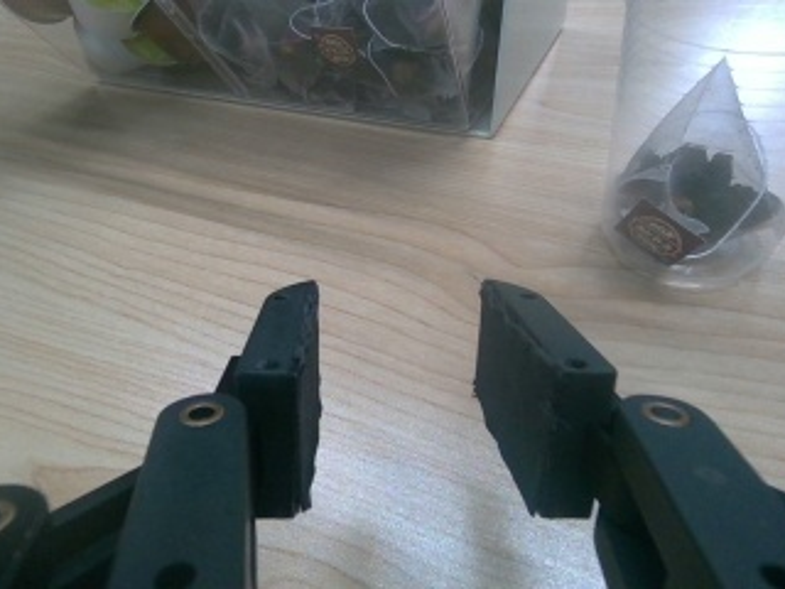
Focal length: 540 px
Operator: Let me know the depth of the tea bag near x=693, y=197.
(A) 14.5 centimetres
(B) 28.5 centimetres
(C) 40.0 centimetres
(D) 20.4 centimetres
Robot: (A) 14.5 centimetres
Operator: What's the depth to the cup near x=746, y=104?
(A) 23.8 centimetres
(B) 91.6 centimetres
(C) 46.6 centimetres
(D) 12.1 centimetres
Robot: (D) 12.1 centimetres
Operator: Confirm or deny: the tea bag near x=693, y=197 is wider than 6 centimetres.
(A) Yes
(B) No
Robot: (B) No
